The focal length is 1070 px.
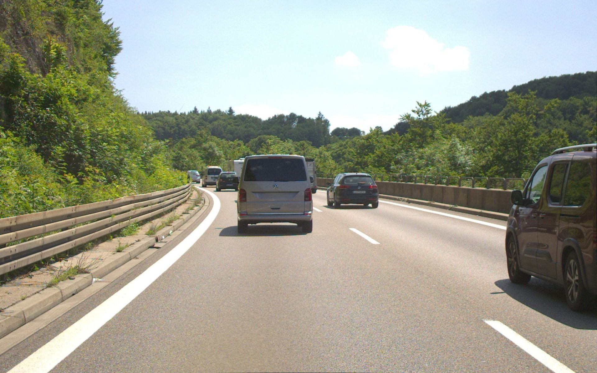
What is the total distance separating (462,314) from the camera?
37.5 feet

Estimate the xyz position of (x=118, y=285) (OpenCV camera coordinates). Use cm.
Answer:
(-239, 137, 1434)

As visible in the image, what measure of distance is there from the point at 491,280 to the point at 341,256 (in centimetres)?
461

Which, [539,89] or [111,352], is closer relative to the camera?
[111,352]

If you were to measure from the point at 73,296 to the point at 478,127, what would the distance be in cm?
6566

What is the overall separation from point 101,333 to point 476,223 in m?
21.3

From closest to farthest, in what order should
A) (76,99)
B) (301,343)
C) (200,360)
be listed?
(200,360)
(301,343)
(76,99)

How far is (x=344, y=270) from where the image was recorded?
53.8 feet

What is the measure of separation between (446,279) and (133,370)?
7.78 m

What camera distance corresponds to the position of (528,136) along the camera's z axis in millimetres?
70965

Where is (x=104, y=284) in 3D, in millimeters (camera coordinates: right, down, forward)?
(-2612, 1379, 14490)

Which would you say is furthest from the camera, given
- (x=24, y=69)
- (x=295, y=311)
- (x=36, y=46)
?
(x=36, y=46)

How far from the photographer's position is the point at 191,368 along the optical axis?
27.5 ft

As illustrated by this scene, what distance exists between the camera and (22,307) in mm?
11097

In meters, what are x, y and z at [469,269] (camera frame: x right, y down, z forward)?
(2.74, 1.36, 16.89)

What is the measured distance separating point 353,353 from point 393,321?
2.05 metres

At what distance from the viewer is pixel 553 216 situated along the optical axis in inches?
506

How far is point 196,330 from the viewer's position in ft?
33.6

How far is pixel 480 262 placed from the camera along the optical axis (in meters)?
18.2

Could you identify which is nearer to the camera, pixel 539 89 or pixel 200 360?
pixel 200 360

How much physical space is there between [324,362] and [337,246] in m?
13.4

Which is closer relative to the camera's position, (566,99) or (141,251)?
(141,251)

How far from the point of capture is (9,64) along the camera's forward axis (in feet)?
105
